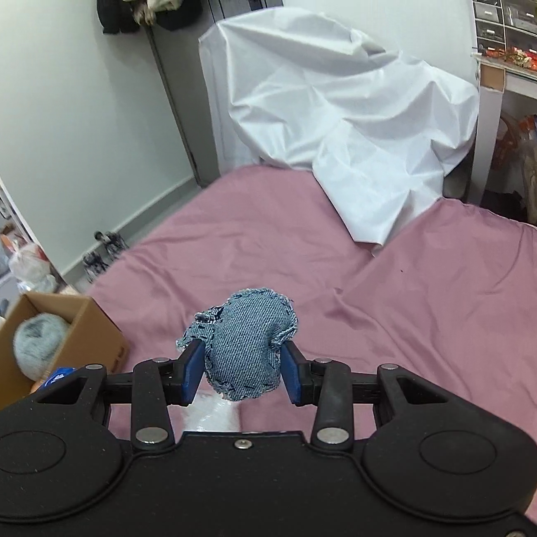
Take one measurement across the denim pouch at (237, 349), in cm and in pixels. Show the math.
True size ≈ 5.4 cm
Edge pixels: (206, 377), (291, 302)
Size in the image = sqrt((291 - 206)^2 + (377 - 302)^2) = 113 px
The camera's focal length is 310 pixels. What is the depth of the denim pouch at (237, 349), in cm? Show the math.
Distance from the camera = focal length * true size / size in the image = 310 * 5.4 / 113 = 14.8 cm
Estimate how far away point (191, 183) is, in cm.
169.2
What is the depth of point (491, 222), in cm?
33.0
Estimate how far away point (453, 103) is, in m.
0.394
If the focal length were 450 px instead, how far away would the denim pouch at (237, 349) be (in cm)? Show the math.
Distance from the camera = focal length * true size / size in the image = 450 * 5.4 / 113 = 21.5 cm
